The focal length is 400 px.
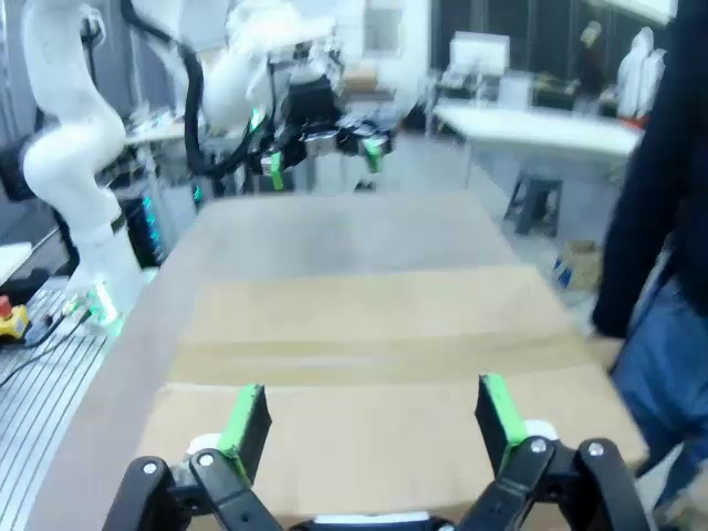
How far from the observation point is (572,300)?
1835 mm

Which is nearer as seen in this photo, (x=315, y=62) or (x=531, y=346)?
(x=531, y=346)

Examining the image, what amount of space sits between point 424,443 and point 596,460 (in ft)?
0.527

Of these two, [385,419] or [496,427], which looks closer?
[496,427]

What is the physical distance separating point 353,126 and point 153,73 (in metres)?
5.208

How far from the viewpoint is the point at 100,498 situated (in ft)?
0.910

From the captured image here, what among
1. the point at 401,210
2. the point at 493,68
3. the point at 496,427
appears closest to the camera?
the point at 496,427

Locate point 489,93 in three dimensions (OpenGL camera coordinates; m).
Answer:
(1.478, 1.997, -3.901)

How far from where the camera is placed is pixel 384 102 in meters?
1.822

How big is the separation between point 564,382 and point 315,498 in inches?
7.72

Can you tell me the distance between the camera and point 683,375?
0.378 m

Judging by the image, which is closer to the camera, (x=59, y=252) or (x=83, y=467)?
(x=83, y=467)

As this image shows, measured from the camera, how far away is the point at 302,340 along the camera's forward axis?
0.324 meters

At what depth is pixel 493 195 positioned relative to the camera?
2.921 meters

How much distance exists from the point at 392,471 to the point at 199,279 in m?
0.464

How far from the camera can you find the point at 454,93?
3.970m

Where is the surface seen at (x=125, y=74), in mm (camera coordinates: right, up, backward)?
(-2871, 2520, -3981)

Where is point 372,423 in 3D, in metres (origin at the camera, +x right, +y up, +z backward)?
(0.011, -0.096, -0.249)

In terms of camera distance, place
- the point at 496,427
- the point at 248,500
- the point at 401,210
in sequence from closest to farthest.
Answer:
the point at 248,500 < the point at 496,427 < the point at 401,210

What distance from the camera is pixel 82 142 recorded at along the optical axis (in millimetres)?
540

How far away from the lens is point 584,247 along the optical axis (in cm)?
190.3

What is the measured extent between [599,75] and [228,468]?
17.652 ft

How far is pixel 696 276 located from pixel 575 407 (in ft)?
0.947
